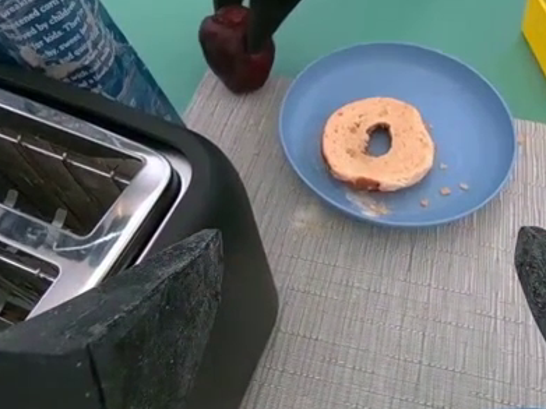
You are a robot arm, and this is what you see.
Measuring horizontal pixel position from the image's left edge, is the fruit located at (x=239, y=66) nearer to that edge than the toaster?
no
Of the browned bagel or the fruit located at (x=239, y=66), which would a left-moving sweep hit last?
the fruit
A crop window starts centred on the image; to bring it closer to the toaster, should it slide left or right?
left
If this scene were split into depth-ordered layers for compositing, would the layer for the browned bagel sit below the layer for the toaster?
yes
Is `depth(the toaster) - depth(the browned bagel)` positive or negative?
negative
